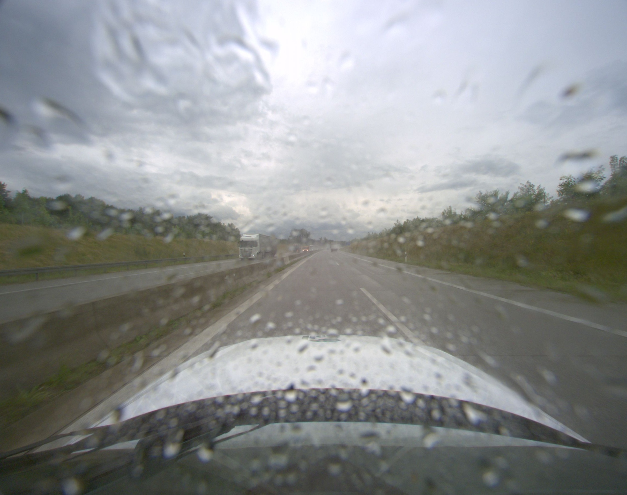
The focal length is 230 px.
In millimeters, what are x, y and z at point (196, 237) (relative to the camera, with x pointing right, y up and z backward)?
(-25101, 1700, -48348)

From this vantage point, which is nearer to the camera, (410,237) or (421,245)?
(421,245)

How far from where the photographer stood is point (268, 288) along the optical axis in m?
8.57

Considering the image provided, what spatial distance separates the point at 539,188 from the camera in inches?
953

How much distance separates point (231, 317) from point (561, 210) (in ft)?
75.3

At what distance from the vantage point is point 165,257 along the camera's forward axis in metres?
29.6

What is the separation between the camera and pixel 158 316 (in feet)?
14.4

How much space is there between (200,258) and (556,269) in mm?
16644

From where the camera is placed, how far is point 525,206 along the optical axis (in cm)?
2299

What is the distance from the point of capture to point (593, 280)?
30.6 feet

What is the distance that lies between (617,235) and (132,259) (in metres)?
36.1

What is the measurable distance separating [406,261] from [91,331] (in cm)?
2314

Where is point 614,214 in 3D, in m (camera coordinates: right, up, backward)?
(16.01, 1.67, -12.65)

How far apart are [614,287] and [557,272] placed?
3.58 m

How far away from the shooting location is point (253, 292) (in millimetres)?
8141

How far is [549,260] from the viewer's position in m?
12.9

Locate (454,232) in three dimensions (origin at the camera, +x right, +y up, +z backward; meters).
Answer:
(16.70, 1.59, -28.70)

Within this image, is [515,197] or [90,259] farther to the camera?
[515,197]

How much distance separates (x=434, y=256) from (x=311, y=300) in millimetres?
22442

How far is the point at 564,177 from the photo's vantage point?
19.5 m

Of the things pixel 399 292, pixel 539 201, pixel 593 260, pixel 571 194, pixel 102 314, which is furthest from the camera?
pixel 539 201

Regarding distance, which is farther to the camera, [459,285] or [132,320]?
[459,285]

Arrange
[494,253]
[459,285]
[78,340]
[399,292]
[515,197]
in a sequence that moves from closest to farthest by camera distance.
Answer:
[78,340] < [399,292] < [459,285] < [494,253] < [515,197]
